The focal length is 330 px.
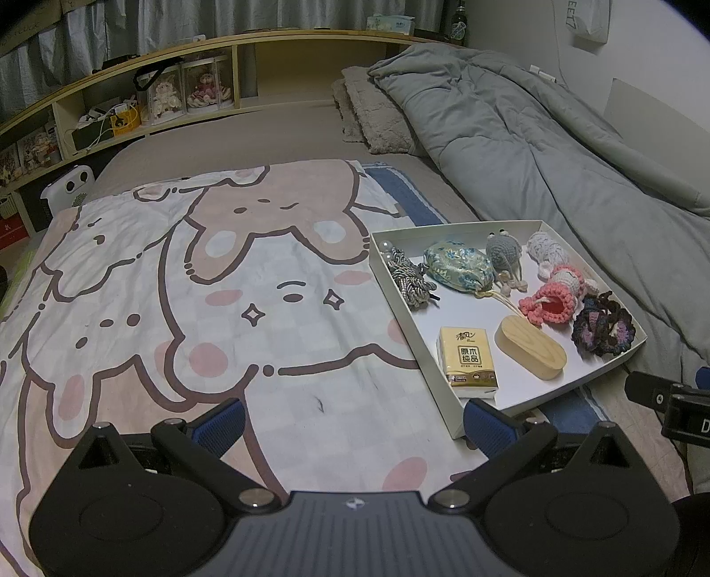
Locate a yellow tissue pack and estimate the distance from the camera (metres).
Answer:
(466, 362), 0.316 metres

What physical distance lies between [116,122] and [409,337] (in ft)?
4.271

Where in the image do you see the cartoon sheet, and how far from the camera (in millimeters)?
(222, 289), 404 millimeters

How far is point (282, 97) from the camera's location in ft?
3.471

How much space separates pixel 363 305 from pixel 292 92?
122.0 centimetres

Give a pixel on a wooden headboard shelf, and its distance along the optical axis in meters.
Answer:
(178, 89), 0.861 meters

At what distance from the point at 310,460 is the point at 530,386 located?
9.69 inches

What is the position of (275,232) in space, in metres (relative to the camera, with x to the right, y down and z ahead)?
(-0.123, -0.141, 0.488)

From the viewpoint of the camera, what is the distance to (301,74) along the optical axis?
107.7cm

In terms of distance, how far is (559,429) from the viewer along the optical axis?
0.954 ft

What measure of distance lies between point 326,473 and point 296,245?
326 mm

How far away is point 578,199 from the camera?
44.1 centimetres

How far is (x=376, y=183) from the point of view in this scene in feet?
1.947

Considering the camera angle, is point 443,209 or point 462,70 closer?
point 443,209

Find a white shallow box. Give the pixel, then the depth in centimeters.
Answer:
[402, 320], 36.8 centimeters

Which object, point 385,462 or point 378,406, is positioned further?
point 378,406

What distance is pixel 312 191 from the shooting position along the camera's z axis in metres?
0.573

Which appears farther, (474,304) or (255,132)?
(255,132)

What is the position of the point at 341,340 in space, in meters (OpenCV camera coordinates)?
(-0.015, 0.019, 0.363)

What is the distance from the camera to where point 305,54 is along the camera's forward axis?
3.321 ft

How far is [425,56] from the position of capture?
680 millimetres
